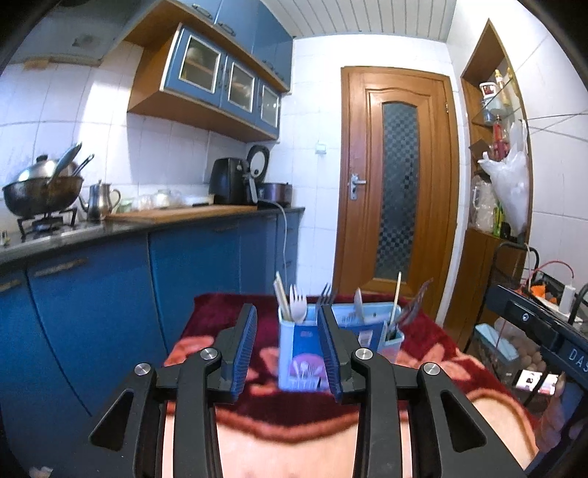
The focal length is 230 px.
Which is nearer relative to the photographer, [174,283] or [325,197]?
[174,283]

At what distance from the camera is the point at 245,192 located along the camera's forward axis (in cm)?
127.2

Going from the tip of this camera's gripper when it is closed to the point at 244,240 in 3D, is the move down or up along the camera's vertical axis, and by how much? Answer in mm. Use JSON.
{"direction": "up", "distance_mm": 86}

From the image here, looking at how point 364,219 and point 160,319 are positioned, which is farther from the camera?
point 364,219

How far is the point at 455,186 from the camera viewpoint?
47.49 inches

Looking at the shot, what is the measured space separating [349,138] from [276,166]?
0.601m

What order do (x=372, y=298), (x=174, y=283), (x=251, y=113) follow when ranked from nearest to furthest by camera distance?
1. (x=372, y=298)
2. (x=174, y=283)
3. (x=251, y=113)

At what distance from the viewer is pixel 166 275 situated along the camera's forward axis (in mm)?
642

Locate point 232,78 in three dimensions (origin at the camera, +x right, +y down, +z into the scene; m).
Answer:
(-0.321, -0.984, 0.985)

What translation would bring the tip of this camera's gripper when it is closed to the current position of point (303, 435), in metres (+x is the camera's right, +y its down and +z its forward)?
(0.018, 0.189, 0.078)

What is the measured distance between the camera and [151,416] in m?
0.048

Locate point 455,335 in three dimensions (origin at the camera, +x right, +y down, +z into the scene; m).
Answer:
(1.018, 0.511, 1.040)

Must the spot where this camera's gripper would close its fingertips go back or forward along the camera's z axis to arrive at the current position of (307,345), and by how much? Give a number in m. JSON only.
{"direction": "forward", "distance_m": 0.145}

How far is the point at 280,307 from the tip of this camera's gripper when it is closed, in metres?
0.194

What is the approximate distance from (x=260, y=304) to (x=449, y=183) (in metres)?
1.473

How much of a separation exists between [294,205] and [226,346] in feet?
5.453

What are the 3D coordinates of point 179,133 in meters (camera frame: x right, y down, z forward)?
(-0.645, -0.700, 1.100)

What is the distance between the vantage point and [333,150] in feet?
4.921

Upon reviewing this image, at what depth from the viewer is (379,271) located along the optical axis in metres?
1.544

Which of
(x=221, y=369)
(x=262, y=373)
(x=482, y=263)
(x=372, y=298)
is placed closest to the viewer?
(x=221, y=369)

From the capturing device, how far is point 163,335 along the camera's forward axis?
25.26 inches

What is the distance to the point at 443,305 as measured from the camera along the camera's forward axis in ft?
4.501

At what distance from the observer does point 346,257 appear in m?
1.602

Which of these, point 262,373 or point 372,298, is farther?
point 372,298

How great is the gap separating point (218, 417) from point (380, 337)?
243 millimetres

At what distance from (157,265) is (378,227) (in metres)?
1.355

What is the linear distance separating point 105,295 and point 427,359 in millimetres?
761
